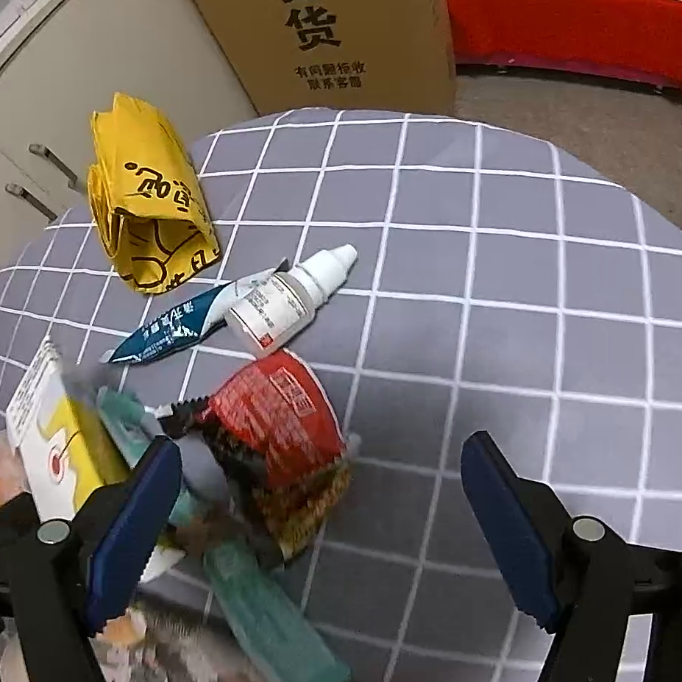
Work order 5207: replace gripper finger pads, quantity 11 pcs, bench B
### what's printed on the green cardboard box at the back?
The cardboard box is brown, not green, and it has dark Chinese characters on it.

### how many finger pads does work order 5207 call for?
It calls for 11 pcs.

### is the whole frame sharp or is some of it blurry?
Some of it is blurry, mainly the items at the lower left.

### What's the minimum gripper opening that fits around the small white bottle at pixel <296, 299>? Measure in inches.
0.9 in

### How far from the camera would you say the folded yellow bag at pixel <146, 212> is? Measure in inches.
6.9 in

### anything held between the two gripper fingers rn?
no, nothing between them

